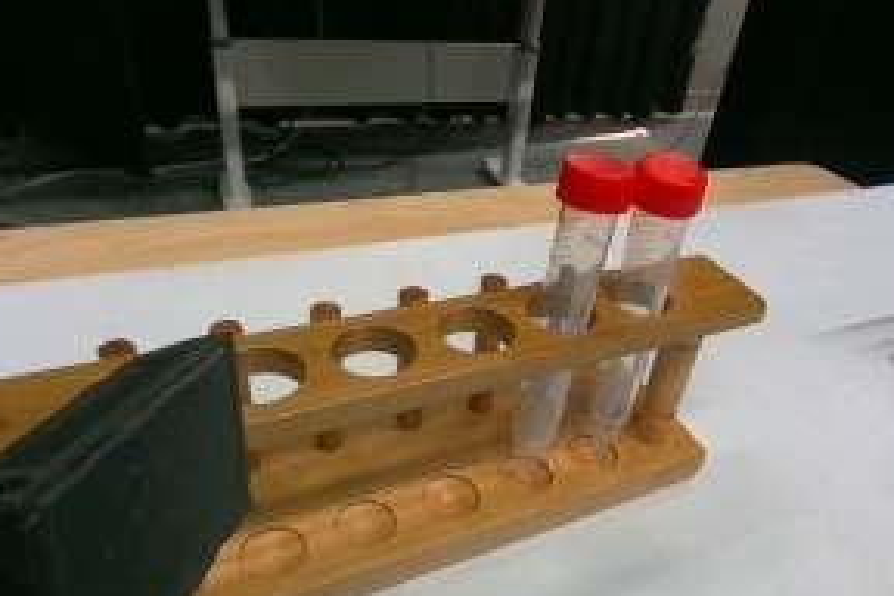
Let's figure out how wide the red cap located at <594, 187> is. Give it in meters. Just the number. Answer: 0.020
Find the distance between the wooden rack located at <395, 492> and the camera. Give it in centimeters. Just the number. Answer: 23.3
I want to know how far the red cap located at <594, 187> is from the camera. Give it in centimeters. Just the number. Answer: 18.0
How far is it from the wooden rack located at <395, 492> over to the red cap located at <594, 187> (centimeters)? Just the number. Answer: 12.4
